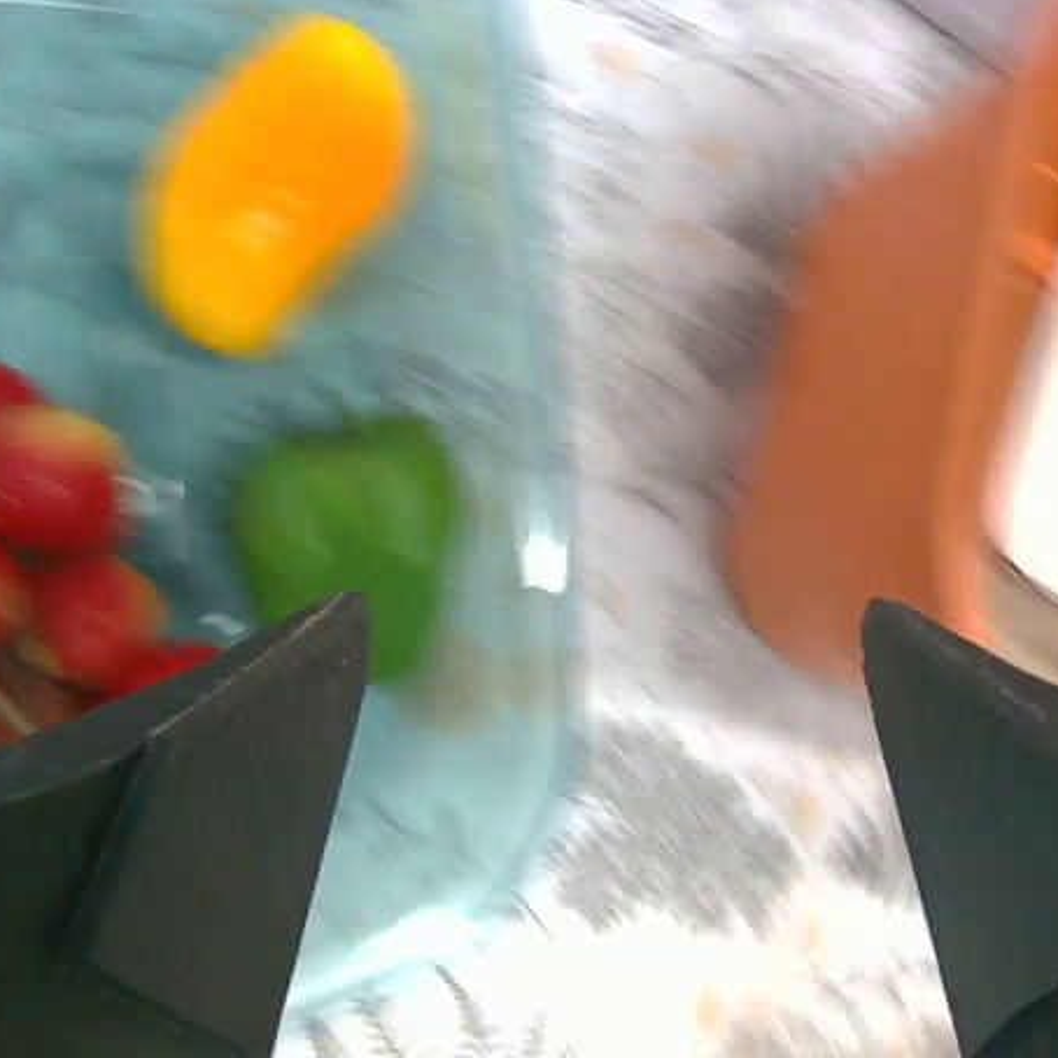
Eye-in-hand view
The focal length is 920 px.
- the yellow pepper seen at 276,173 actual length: 11.2 cm.
